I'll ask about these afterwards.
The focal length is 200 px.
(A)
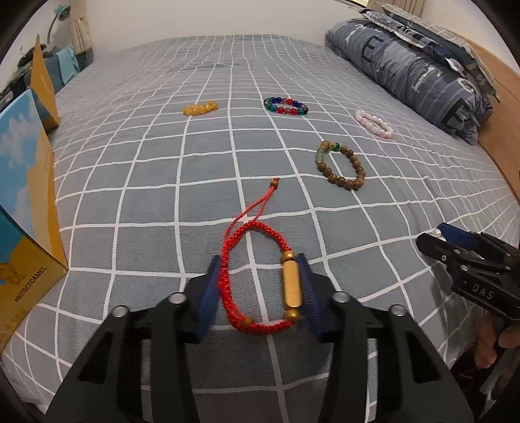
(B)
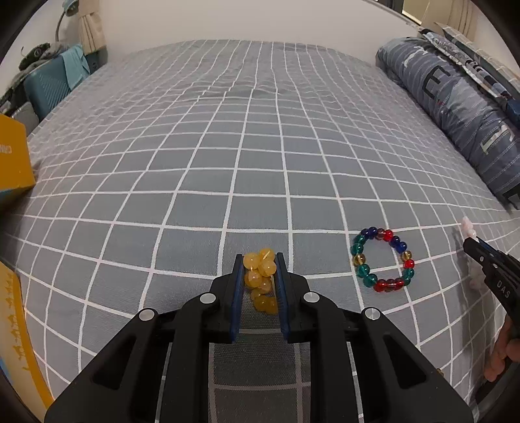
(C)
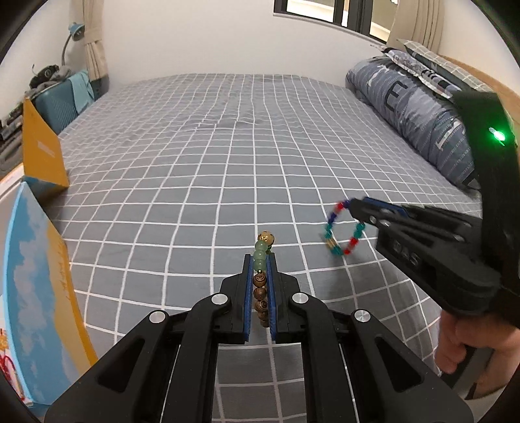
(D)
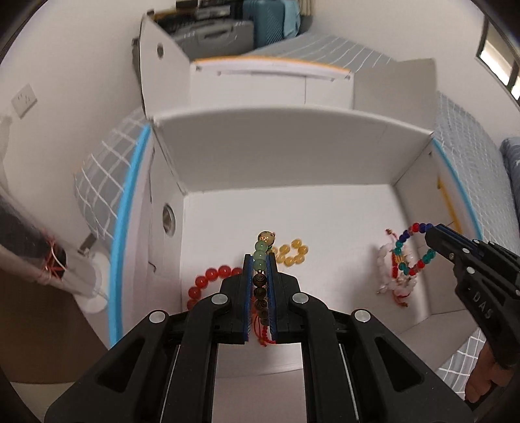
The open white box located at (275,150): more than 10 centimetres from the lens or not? yes
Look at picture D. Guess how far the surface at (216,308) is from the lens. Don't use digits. seven centimetres
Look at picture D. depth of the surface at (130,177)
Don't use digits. twelve centimetres
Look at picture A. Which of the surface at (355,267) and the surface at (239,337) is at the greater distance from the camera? the surface at (355,267)
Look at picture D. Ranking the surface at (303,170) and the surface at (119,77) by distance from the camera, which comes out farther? the surface at (119,77)
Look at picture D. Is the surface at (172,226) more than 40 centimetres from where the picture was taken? no
